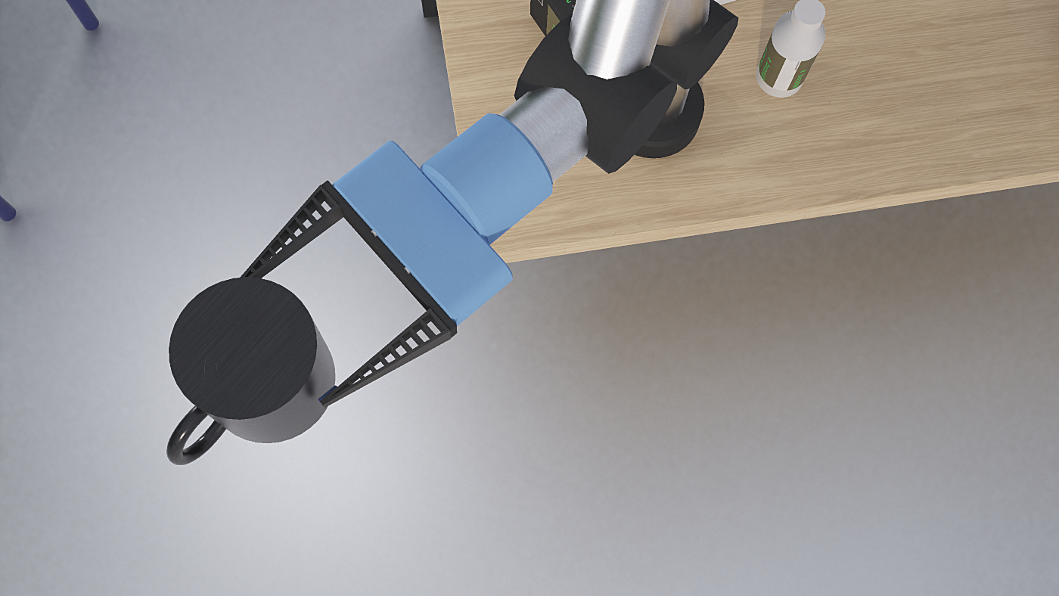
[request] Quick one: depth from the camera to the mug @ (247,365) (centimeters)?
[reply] About 67.3 cm.
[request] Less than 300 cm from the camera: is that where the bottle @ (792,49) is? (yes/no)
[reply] Yes.
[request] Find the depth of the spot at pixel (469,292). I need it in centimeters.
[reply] About 72.7 cm.
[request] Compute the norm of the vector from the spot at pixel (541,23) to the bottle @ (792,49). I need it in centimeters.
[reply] About 26.8 cm.
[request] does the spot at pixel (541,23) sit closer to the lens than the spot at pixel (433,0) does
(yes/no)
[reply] Yes.
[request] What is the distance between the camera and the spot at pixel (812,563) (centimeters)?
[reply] About 173.2 cm.
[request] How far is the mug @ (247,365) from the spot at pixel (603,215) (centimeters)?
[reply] About 54.4 cm.
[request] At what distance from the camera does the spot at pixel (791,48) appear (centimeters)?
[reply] About 110.0 cm.
